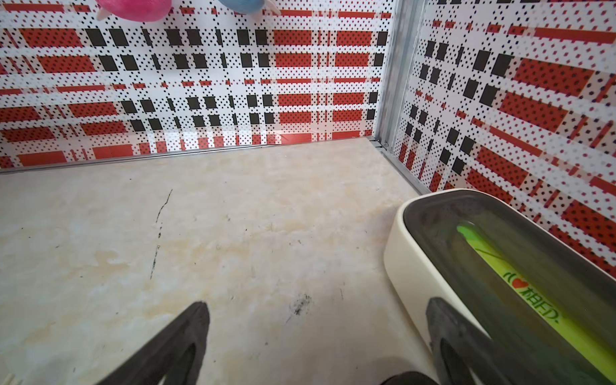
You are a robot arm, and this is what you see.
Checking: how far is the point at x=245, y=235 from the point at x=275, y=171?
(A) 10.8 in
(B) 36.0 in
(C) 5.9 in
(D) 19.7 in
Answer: (C) 5.9 in
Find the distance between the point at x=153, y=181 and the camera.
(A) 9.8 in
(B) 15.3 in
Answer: (B) 15.3 in
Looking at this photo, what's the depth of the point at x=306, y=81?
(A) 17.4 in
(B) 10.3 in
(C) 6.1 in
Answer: (A) 17.4 in
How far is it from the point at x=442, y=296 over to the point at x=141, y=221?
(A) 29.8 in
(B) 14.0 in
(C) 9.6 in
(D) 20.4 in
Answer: (B) 14.0 in
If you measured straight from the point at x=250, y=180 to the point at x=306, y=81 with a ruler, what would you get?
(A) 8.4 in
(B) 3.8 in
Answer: (A) 8.4 in
